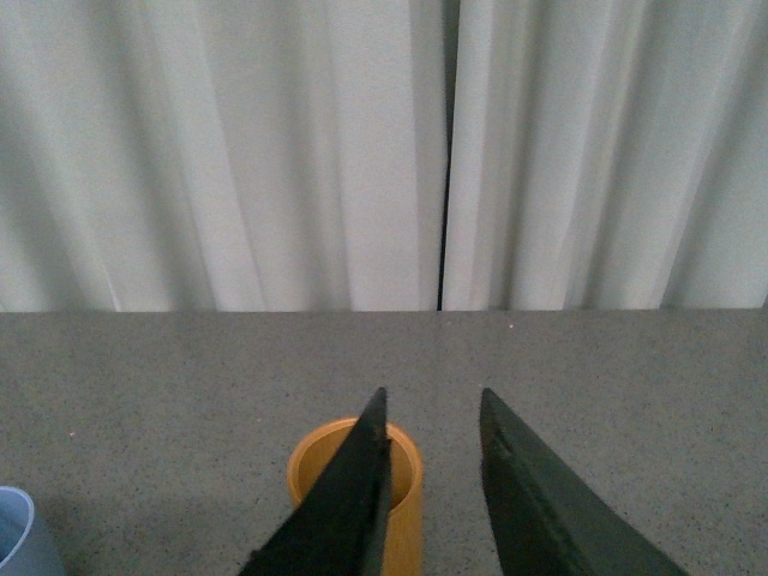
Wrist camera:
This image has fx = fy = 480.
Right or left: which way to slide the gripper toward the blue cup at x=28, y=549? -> left
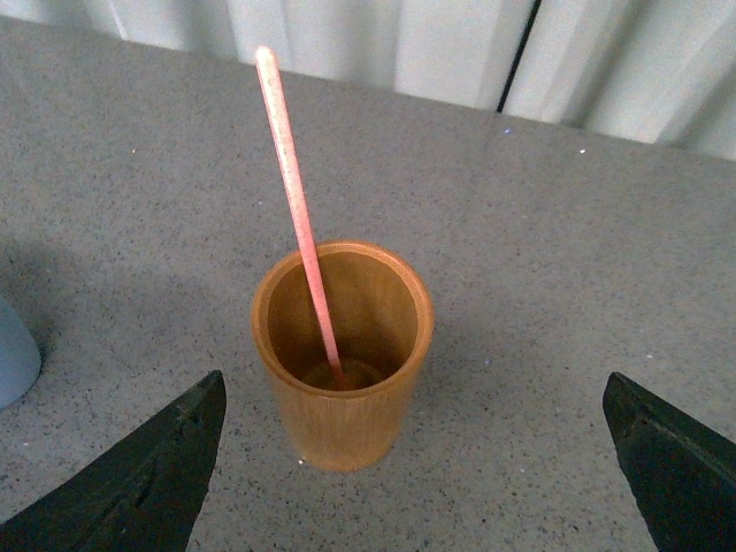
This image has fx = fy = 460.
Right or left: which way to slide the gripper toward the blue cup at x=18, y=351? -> left
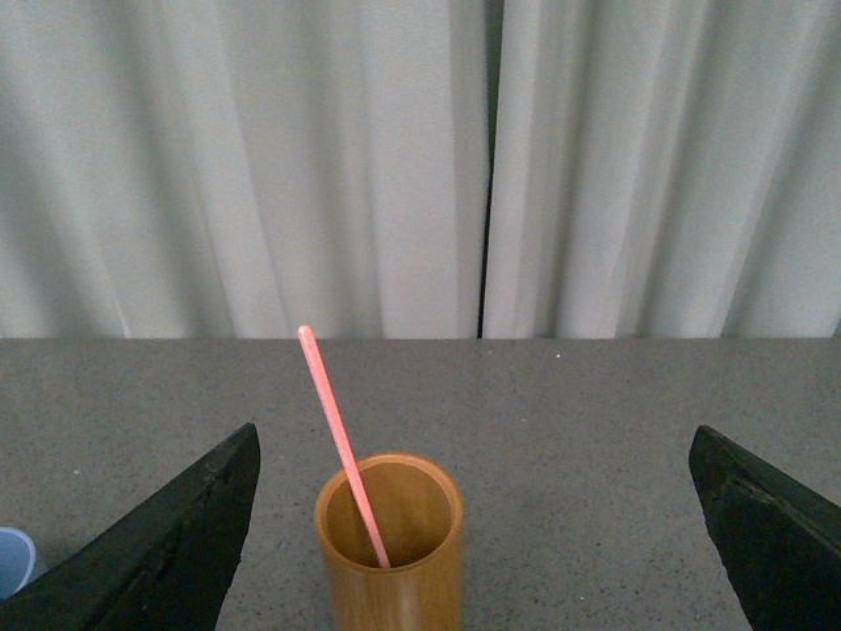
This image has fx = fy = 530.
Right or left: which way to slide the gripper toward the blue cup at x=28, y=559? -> left
